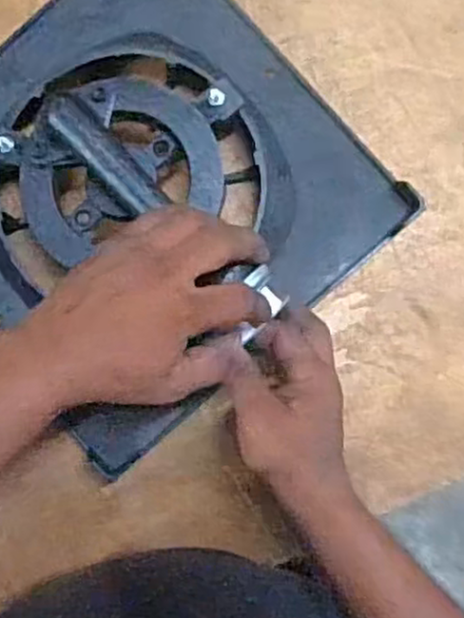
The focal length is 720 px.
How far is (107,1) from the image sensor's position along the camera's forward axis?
0.54 metres

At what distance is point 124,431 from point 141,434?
0.01 m

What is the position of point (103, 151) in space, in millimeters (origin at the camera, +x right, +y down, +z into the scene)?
(-80, -96, 448)

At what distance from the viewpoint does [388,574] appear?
421 mm

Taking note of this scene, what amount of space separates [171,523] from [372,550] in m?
0.17

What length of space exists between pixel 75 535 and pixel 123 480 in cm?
5.5

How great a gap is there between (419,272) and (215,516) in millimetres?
237

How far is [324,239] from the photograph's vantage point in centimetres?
53.7

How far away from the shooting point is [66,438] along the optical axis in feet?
1.78

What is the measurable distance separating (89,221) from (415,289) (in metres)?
0.24

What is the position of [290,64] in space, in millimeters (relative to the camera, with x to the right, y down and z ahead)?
(41, -178, 550)

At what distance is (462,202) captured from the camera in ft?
1.83

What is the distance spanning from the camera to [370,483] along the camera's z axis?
54.6 cm

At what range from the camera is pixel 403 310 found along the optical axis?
554mm

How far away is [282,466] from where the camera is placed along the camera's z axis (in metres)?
0.44

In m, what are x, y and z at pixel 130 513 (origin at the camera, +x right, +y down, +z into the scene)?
(-0.078, 0.157, 0.539)

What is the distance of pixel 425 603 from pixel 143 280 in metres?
0.24

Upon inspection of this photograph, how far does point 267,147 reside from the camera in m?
0.54
